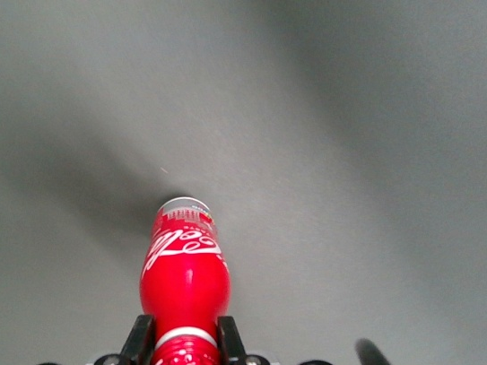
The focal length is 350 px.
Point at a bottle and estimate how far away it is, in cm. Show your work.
Pixel: (183, 278)
Opposite edges: (143, 310), (225, 310)
Apparent size = 225 - 143 = 82 px
Real size ~ 4.0 cm
Distance from the camera = focal length * real size / apparent size = 350 * 4.0 / 82 = 17.1 cm
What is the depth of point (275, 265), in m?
0.329
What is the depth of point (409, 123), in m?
0.313
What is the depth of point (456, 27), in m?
0.299
